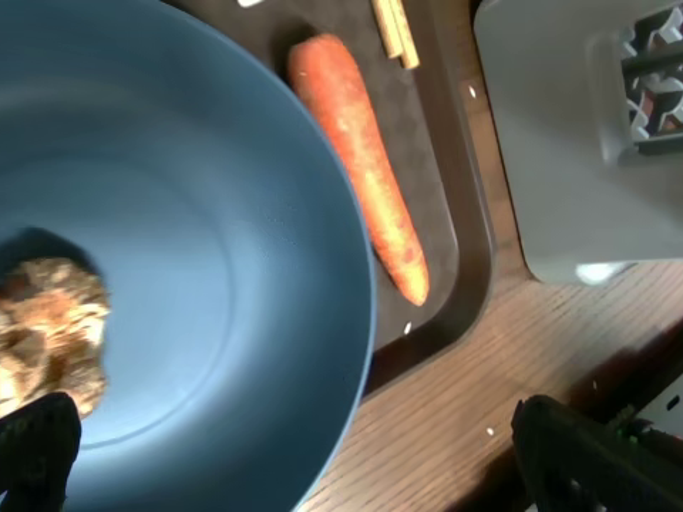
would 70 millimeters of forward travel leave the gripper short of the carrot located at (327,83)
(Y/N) Y.
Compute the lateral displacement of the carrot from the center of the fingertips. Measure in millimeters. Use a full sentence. The side offset from the fingertips to the carrot works out to 11 millimeters to the right.
